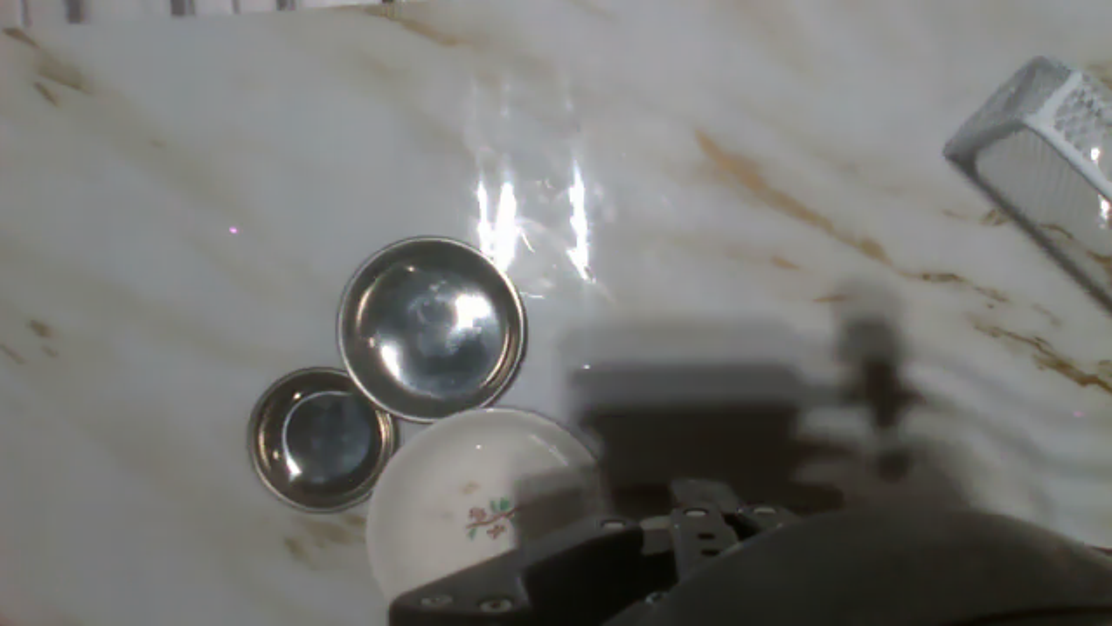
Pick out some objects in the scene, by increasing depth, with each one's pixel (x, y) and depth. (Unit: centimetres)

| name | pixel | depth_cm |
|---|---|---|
| metal grater | [1039, 146] | 33.1 |
| round metal bowl | [430, 329] | 33.4 |
| white floral plate | [445, 505] | 33.6 |
| round metal bowl | [315, 440] | 33.6 |

